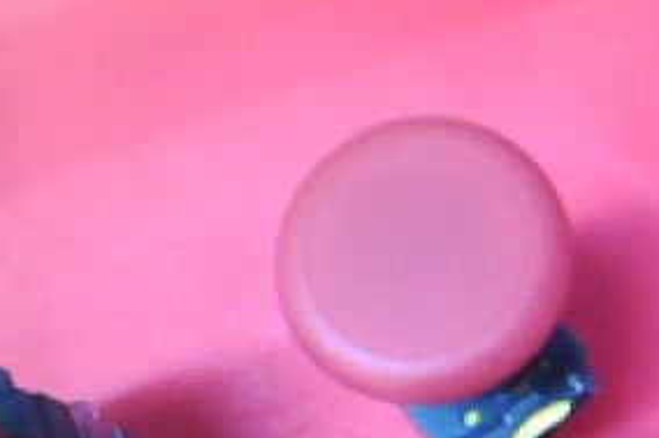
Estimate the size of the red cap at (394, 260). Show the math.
Real size ≈ 3.7 cm
Edges: (277, 260), (569, 260)
Size in pixels = 569 − 277 = 292 px
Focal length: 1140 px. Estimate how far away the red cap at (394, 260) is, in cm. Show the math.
Depth = focal length × real size / size in pixels = 1140 × 3.7 / 292 = 14.4 cm
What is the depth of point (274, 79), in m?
0.237
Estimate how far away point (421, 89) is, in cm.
23.4
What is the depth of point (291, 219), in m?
0.148
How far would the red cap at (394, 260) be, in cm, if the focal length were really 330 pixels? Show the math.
Depth = focal length × real size / size in pixels = 330 × 3.7 / 292 = 4.2 cm
